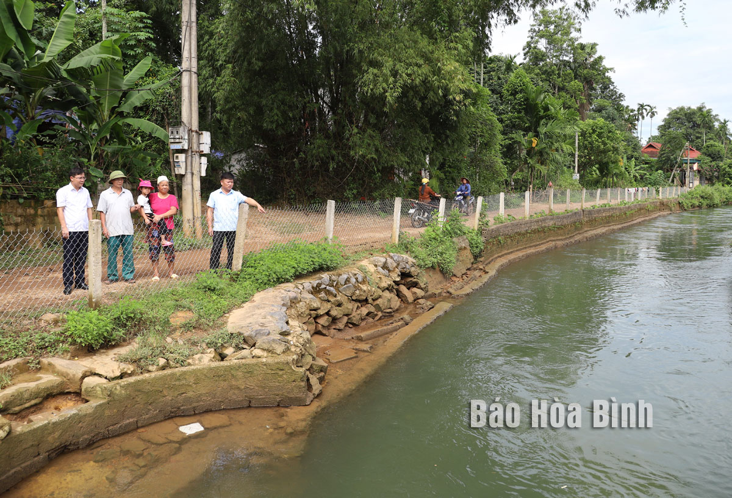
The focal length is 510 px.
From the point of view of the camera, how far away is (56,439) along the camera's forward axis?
4375 mm

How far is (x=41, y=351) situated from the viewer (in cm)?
504

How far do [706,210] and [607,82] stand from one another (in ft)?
53.7

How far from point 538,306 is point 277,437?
6947mm

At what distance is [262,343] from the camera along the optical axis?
582 cm

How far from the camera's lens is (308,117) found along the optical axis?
15.6 metres

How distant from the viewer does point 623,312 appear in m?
9.96

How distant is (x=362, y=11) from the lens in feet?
41.6

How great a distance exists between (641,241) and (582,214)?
8.83 feet

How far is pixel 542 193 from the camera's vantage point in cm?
2020

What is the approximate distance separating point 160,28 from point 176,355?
53.4ft

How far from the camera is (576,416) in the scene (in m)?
5.68

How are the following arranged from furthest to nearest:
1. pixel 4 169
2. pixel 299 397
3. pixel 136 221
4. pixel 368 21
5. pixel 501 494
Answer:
pixel 368 21 > pixel 136 221 > pixel 4 169 > pixel 299 397 > pixel 501 494

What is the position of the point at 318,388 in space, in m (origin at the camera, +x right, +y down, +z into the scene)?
(-0.56, 1.63, 5.93)

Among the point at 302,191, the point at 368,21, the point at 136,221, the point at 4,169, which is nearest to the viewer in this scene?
the point at 4,169

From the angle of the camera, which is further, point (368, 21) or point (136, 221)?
point (368, 21)

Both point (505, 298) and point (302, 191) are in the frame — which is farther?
point (302, 191)

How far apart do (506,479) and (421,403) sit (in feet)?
5.04

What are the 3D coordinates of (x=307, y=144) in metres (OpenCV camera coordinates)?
(-1.80, -3.21, 15.71)

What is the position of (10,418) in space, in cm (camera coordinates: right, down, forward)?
(-302, 144, 432)

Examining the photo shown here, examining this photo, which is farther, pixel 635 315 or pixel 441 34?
pixel 441 34

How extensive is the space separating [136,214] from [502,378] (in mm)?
9152

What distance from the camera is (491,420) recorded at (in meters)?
5.59
